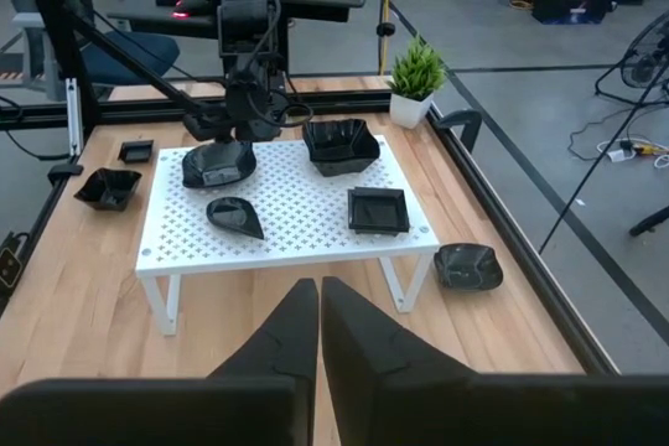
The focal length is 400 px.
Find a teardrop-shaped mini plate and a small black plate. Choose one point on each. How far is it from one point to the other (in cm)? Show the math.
Teardrop-shaped mini plate: pixel (231, 212), depth ~ 43.1 cm
Small black plate: pixel (377, 205), depth ~ 44.5 cm
Offset in the image plane ~ 16.1 cm
Depth offset = 44.5 - 43.1 = 1.4 cm
Distance = sqrt(offset in the image plane**2 + depth offset**2) = sqrt(16.1**2 + 1.4**2) = 16.2 cm
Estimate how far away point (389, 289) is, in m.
0.548
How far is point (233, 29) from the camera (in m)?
0.529
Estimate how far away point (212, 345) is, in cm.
48.9
